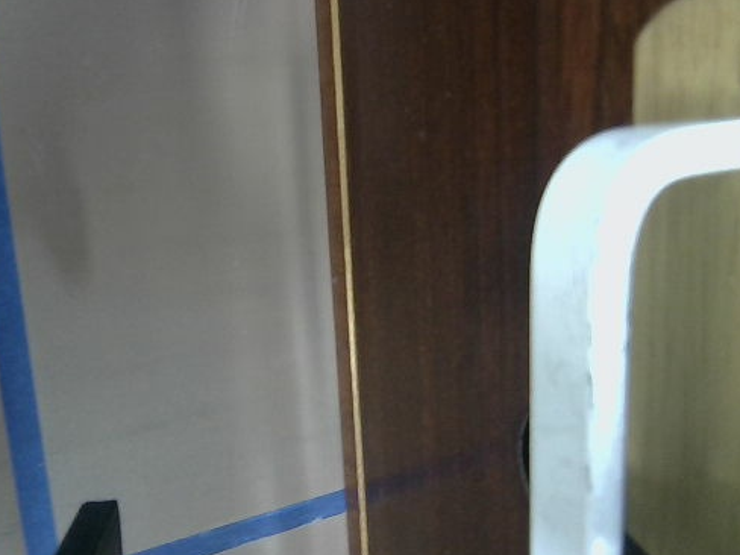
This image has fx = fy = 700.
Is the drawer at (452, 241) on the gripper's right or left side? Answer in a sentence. The side of the gripper that the drawer at (452, 241) is on is the right.
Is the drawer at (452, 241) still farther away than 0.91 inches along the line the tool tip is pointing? yes
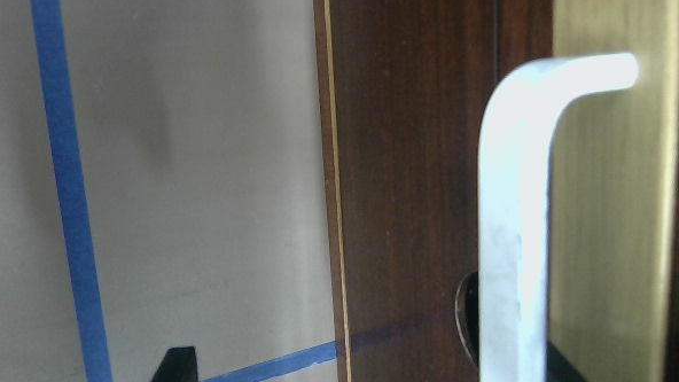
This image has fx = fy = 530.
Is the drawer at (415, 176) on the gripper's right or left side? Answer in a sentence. The side of the gripper that the drawer at (415, 176) is on is the right.
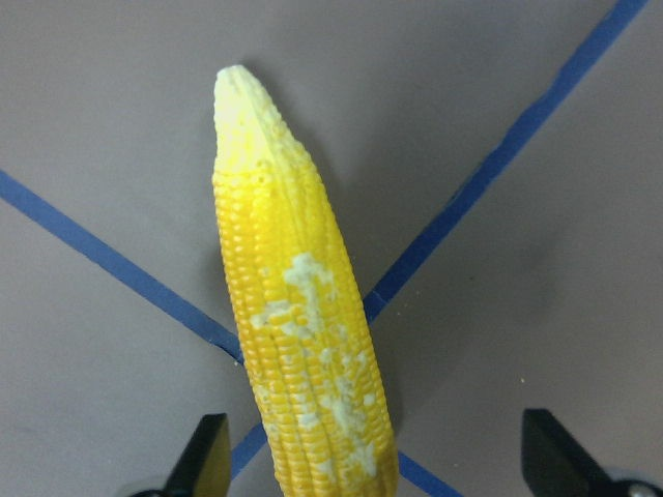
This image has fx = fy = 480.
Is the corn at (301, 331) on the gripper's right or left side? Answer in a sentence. The side of the gripper that the corn is on is the left.
